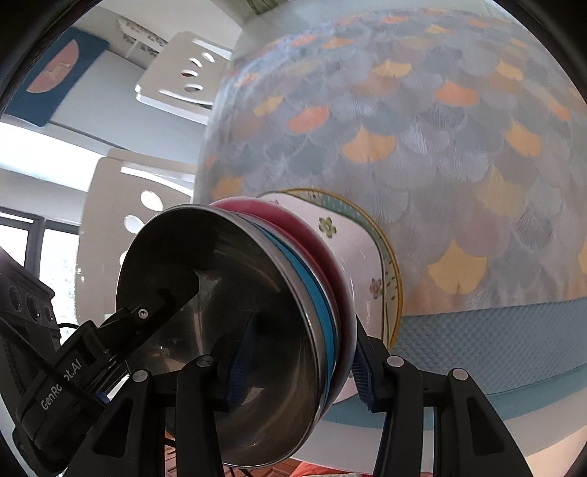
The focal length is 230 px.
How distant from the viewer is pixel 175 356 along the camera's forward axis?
112mm

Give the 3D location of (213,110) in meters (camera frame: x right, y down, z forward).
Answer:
(-0.166, -0.305, 0.363)

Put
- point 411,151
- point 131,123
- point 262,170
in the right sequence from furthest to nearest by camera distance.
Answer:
point 131,123
point 262,170
point 411,151

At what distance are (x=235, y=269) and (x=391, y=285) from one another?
0.10 m

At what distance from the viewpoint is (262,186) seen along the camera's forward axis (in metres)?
0.26

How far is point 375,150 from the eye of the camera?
0.20 meters

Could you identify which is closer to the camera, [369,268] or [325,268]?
[325,268]

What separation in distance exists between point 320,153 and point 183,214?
0.18m

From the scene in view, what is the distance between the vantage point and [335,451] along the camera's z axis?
18.1cm

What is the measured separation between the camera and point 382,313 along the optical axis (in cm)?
13.6

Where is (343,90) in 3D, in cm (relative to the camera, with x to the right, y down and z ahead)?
(6.1, -21.6, 22.3)

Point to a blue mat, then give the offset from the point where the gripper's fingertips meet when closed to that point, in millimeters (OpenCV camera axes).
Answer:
(477, 338), offset (152, 29, 6)

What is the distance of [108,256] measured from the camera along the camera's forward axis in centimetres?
29.3

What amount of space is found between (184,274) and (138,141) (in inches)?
38.92

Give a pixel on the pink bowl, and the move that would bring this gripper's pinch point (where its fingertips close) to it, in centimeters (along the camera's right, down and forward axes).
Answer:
[330,264], offset (1.3, -3.5, -3.6)

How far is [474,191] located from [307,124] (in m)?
0.20

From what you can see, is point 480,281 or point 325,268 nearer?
point 325,268

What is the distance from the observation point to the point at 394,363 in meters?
0.07

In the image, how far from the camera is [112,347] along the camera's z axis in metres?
0.07

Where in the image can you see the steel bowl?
(282,361)
